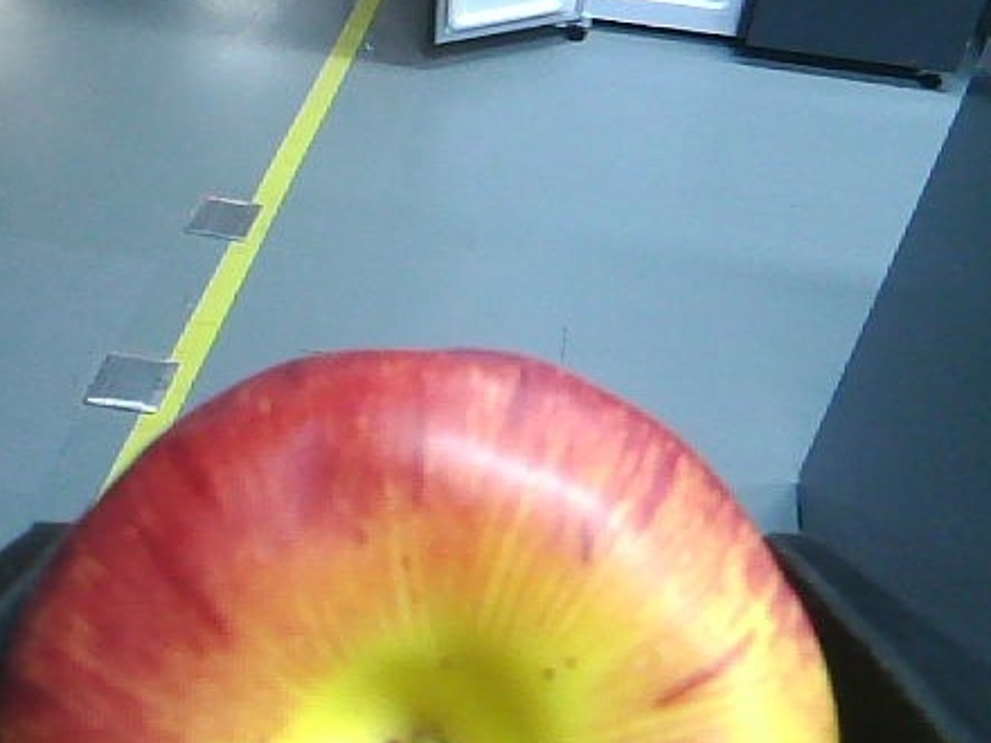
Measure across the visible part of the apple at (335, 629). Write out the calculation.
Actual size ~ 6.7 cm
Endpoints: (16, 629), (811, 629)
Size in pixels = 811 - 16 = 795 px
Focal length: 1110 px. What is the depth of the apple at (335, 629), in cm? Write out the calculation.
Distance from the camera = focal length * actual size / size in pixels = 1110 * 6.7 / 795 = 9.4 cm
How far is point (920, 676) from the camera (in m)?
0.091
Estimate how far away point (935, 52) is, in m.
2.500
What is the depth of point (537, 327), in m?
1.889
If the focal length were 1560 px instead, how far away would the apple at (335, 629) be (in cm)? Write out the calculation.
Distance from the camera = focal length * actual size / size in pixels = 1560 * 6.7 / 795 = 13.1 cm
